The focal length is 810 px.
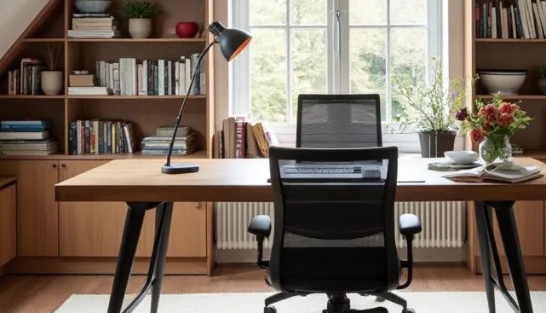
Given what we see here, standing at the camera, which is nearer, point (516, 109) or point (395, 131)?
point (516, 109)

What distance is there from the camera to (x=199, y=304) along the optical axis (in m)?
4.35

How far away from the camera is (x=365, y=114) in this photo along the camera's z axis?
3.98 metres

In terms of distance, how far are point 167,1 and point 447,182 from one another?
8.81ft

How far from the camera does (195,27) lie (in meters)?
5.01

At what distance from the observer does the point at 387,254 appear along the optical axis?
295cm

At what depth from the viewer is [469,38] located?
482cm

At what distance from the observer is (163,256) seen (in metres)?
4.06

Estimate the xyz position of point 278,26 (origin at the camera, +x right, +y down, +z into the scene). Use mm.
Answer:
(40, -848, 5212)

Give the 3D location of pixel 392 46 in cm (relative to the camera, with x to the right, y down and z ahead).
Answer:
(78, -71, 517)

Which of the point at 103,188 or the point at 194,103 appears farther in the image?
the point at 194,103

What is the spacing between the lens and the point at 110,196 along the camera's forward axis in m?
3.20

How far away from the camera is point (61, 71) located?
17.0 feet

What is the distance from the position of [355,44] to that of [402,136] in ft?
2.20

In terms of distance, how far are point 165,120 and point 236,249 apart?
37.0 inches

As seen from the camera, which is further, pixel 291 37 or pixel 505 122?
pixel 291 37

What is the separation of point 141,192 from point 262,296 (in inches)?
57.9

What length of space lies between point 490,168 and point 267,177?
920 millimetres

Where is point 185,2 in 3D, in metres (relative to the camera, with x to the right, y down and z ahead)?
(-0.56, -0.99, 5.18)

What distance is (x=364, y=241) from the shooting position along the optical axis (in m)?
2.97

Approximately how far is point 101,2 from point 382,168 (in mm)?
2704
